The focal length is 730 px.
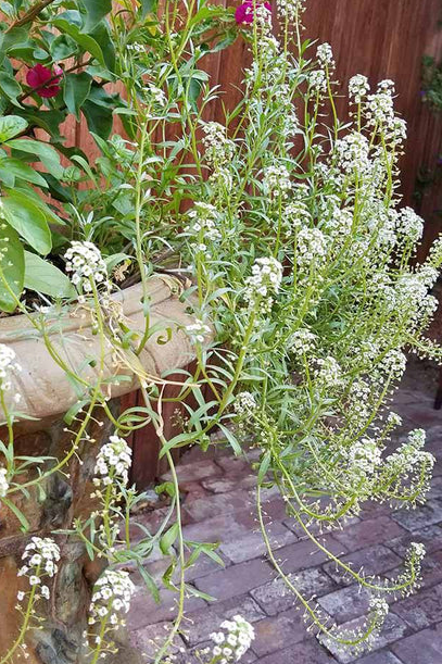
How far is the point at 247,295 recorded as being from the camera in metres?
1.00

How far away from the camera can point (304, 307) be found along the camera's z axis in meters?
1.13

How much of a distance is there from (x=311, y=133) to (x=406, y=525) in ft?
5.75

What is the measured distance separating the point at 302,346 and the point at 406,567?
4.79 ft

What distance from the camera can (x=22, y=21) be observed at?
3.74 feet

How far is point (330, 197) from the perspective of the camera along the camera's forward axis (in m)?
1.43

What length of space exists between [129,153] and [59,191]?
0.17 meters

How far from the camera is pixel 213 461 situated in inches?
122

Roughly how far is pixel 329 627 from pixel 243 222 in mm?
1280

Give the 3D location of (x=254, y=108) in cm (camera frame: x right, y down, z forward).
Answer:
(6, -42, 141)

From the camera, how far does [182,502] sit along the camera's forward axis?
2.77m

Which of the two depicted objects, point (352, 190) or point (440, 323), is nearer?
point (352, 190)

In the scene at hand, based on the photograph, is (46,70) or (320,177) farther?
(320,177)

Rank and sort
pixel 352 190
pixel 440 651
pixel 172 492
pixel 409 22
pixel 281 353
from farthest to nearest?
pixel 409 22 > pixel 440 651 > pixel 352 190 > pixel 281 353 > pixel 172 492

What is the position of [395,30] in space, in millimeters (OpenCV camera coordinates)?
(1008, -1735, 4320)

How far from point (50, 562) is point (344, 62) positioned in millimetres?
3369

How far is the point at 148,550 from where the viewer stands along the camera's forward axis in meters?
0.99

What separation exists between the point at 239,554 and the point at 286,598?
23 cm

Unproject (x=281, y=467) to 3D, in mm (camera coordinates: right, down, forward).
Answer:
(98, 219, 1183)

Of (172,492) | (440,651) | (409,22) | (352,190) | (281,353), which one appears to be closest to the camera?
(172,492)

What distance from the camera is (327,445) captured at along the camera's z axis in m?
1.51

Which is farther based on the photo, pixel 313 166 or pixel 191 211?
pixel 313 166

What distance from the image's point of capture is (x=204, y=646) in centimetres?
203
